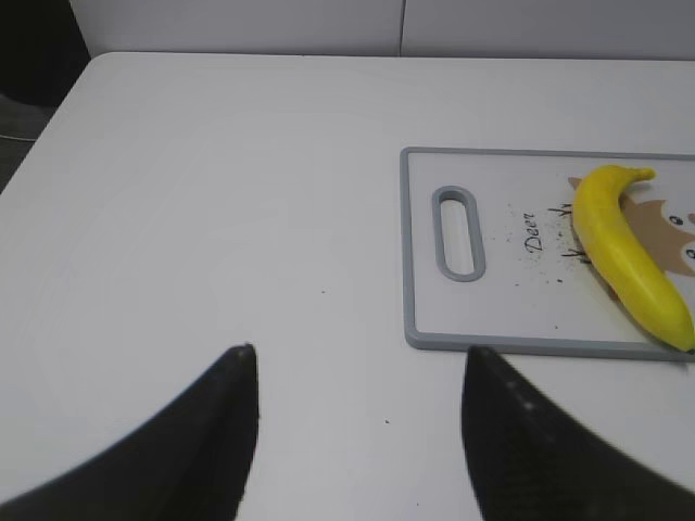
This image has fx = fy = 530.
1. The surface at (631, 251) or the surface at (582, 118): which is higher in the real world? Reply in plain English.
Of the surface at (631, 251) and the surface at (582, 118), the surface at (631, 251) is higher.
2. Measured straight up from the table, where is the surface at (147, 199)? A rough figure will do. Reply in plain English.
The surface at (147, 199) is 0 inches above the table.
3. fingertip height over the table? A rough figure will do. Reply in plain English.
To bring its tips level with the table, the hand must descend 9 inches.
